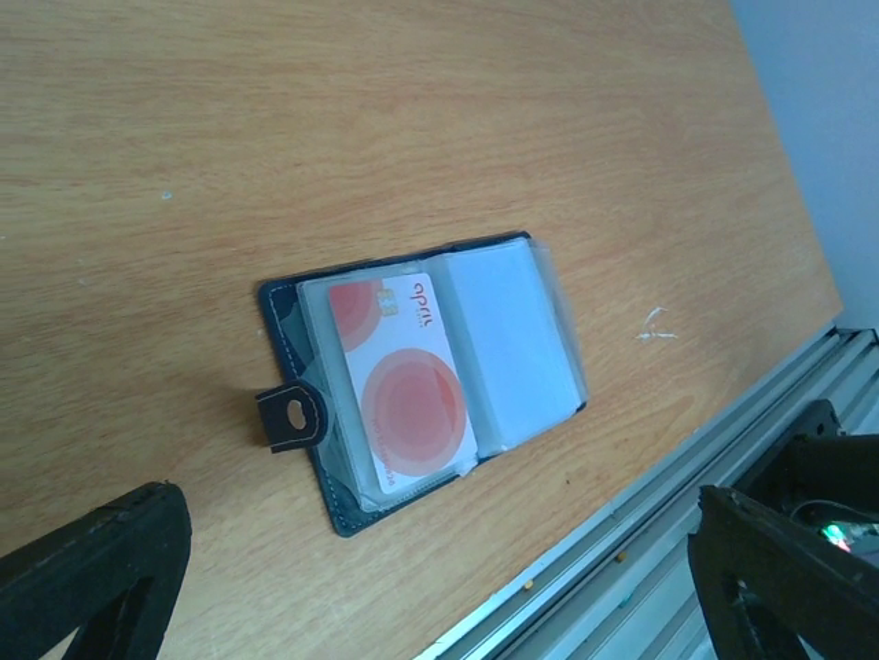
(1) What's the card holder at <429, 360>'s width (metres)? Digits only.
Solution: 0.101
